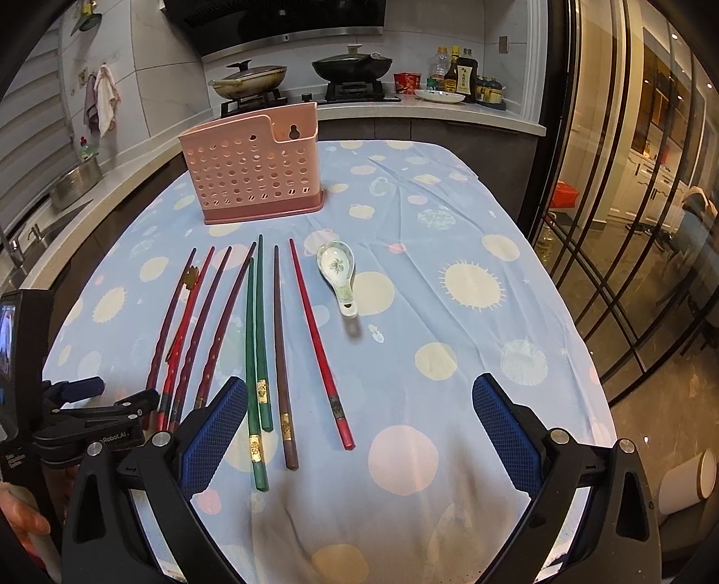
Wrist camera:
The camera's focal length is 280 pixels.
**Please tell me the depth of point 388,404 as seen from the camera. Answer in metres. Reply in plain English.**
Point 388,404 sits 0.188 m from the camera.

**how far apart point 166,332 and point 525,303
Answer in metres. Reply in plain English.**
The Euclidean distance from point 166,332 to point 525,303 measures 0.367 m.

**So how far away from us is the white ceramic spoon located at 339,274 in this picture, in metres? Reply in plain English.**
Measured from the camera, the white ceramic spoon located at 339,274 is 0.276 m away.

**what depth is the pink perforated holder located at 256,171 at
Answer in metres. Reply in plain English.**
The distance between the lens and the pink perforated holder located at 256,171 is 0.312 m.

